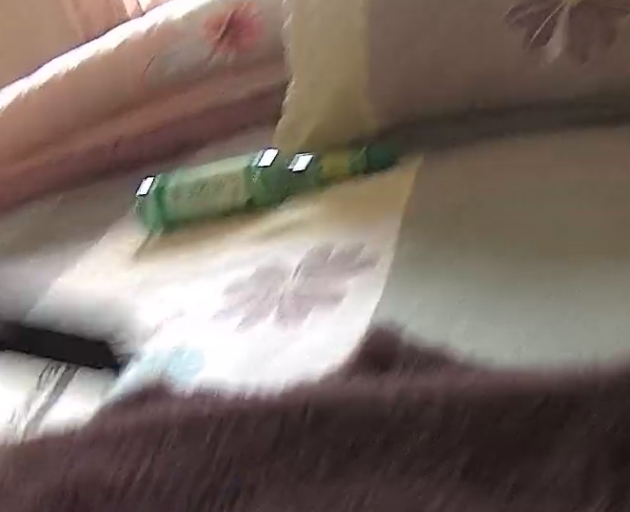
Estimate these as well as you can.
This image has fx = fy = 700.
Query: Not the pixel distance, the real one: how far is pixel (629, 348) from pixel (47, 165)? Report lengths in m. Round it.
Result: ~0.95m
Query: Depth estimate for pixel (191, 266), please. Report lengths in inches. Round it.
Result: It's about 22in away.
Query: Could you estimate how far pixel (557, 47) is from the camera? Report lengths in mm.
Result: Roughly 530mm.
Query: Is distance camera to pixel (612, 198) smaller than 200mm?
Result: no
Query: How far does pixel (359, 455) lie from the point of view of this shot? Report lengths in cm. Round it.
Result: The depth is 20cm.
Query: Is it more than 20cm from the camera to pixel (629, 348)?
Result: yes
